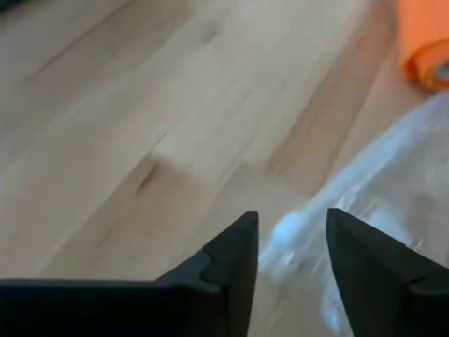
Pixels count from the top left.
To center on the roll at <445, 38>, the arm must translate right.
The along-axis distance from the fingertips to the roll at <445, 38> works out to three inches.
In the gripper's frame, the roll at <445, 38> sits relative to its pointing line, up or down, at three inches up.
